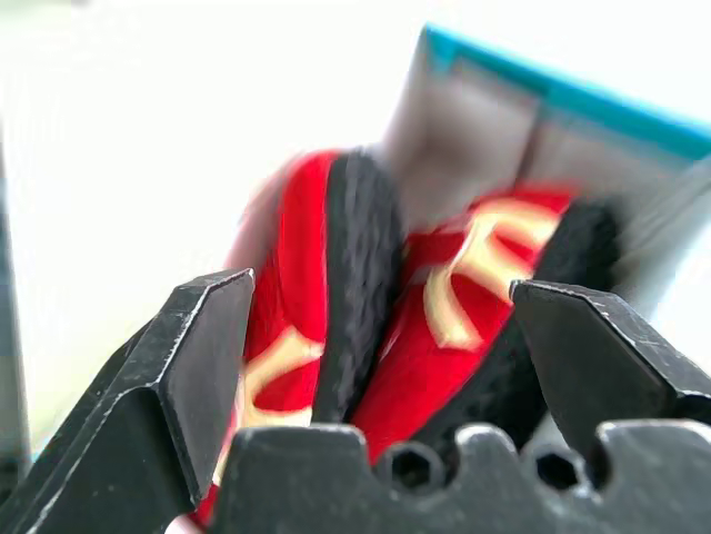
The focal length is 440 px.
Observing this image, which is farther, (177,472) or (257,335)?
(257,335)

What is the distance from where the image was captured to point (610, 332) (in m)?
0.070

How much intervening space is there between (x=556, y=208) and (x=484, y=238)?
32 mm

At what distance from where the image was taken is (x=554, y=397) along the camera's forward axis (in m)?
0.087

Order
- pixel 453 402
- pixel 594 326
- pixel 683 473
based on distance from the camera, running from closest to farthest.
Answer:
pixel 683 473, pixel 594 326, pixel 453 402

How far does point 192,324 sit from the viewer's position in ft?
0.225

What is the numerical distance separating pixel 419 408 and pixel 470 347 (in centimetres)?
2.9

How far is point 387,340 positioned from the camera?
183 mm

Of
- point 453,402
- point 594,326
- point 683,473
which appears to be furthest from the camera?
point 453,402

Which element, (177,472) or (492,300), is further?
(492,300)

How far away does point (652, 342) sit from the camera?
6.7cm

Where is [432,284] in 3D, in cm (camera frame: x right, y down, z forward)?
(3.4, 0.7, 18.1)

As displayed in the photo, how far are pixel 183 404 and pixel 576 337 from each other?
0.067m

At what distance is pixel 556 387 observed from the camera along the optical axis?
0.283 ft

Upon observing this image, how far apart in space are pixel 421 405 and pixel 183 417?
10.7 cm

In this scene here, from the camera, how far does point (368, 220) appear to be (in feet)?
0.578

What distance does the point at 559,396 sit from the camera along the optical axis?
0.278 ft

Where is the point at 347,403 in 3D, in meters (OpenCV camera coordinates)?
(-0.001, 0.049, 0.159)

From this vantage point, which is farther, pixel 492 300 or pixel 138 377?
pixel 492 300

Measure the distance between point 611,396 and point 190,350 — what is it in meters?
0.067

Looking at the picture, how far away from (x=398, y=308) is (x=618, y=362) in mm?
127

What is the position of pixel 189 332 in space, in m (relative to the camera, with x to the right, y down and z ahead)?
(-0.025, 0.010, 0.067)

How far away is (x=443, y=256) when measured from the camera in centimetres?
18.6
